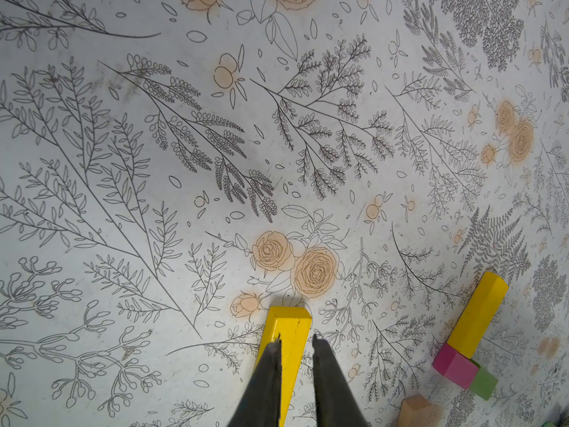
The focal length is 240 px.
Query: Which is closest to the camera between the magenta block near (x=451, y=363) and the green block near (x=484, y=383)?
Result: magenta block
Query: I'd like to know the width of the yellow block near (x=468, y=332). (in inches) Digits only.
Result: 1.3
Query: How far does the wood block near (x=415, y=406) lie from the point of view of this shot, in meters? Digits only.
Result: 0.266
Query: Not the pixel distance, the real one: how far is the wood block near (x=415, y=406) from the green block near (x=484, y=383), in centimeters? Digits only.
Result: 11.4
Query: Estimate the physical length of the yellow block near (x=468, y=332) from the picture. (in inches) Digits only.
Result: 3.6
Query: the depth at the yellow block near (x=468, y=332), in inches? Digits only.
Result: 10.4
